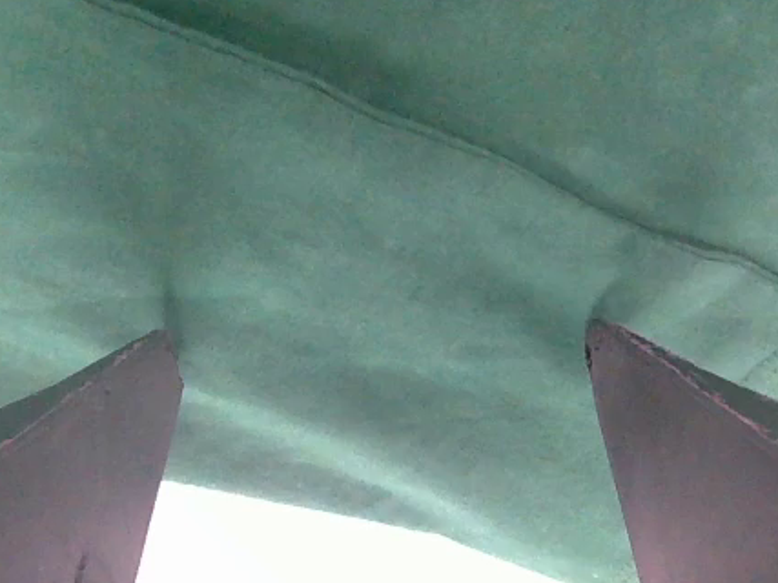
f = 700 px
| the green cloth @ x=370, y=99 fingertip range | 2.1 inches. |
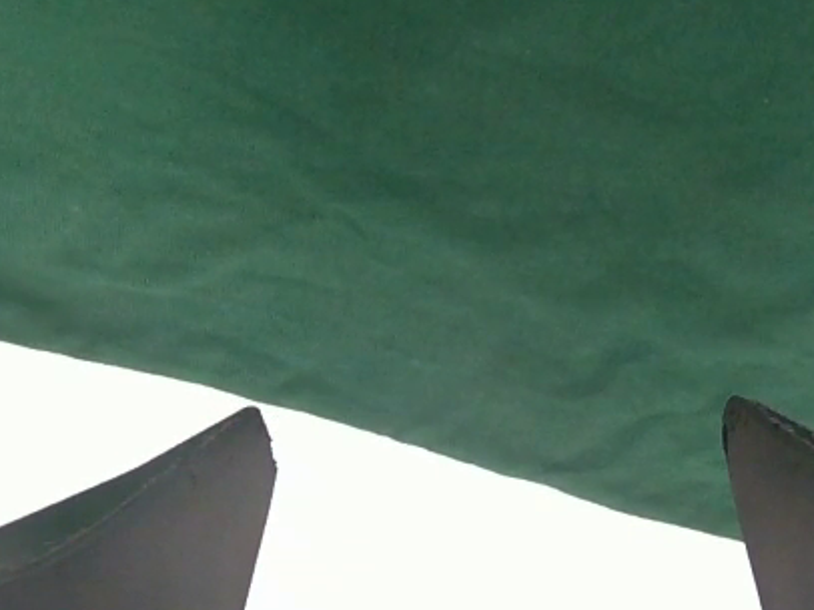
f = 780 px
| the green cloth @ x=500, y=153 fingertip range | 2.4 inches. |
